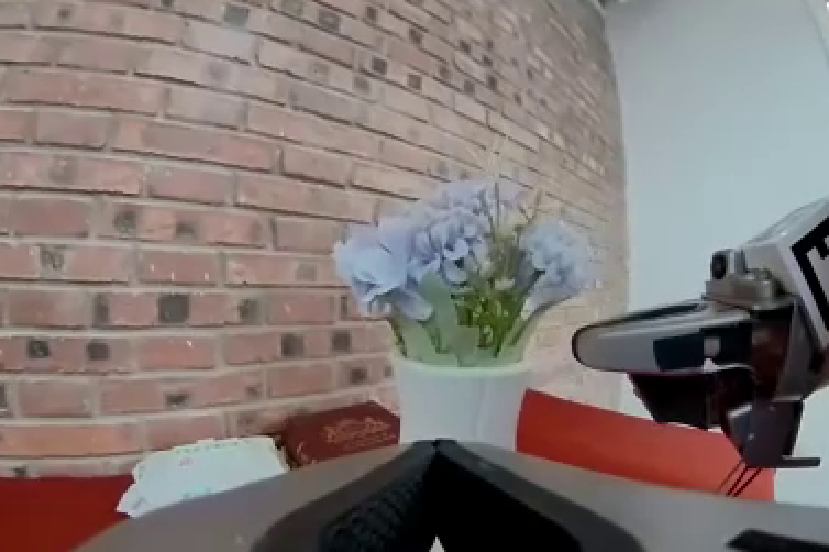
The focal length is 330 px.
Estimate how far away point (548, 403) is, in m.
0.737
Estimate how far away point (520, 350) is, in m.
0.156
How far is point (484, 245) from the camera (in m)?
0.133
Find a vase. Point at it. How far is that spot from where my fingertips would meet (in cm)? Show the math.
Where the fingertips would meet: pixel (449, 438), depth ≈ 11.0 cm
Vase: pixel (458, 399), depth ≈ 14.8 cm
Ahead = object depth − fingertip depth = 14.8 − 11.0 = 3.8 cm
Right of the fingertips ≈ 0.7 cm
Down from the fingertips ≈ -0.1 cm
Total distance = √(ahead² + right² + down²) = √(3.8² + 0.7² + (-0.1)²) = 3.9 cm
